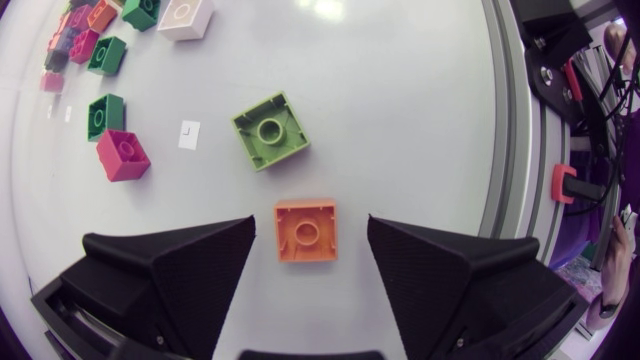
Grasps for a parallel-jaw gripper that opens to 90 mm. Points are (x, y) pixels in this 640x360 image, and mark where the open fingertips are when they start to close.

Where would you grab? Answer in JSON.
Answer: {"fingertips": [[235, 157], [316, 112]]}

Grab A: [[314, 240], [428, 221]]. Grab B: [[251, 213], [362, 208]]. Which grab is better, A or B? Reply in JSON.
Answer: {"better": "B", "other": "finger_hits_object"}

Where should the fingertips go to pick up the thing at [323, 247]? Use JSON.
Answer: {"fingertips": [[262, 225], [353, 222]]}

